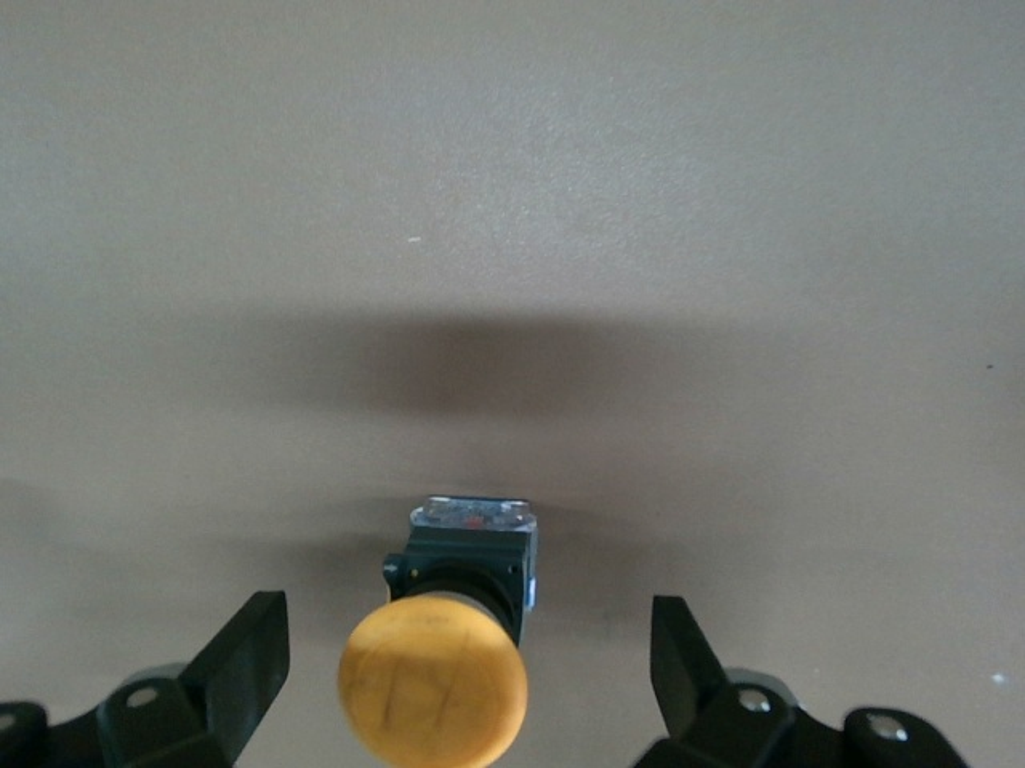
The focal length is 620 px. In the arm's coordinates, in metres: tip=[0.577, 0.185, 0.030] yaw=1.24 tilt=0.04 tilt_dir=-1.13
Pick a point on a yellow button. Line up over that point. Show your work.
Yellow button: at (433, 676)
Spot straight below the gripper: (475, 611)
Gap right in the image ≈ -0.004 m
Gap up in the image ≈ 0.009 m (as if seen from straight overhead; perspective puts the point's pixel below the landing spot)
Image right, in the arm's axes = (cos(yaw), sin(yaw)) = (cos(1.24), sin(1.24)) = (0.325, 0.946)
Image up, in the arm's axes = (-sin(yaw), cos(yaw)) = (-0.946, 0.325)
Move = gap right × image right + gap up × image up = -0.004 × (0.325, 0.946) + 0.009 × (-0.946, 0.325) = (-0.010, -0.001) m
Goal = tip + move = (0.577, 0.185) + (-0.010, -0.001) = (0.567, 0.184) m
Length of the move = √((-0.010)² + (-0.001)²) = 0.010 m
Lined up before moving (within 0.02 m)? 0.010 < 0.02, so yes
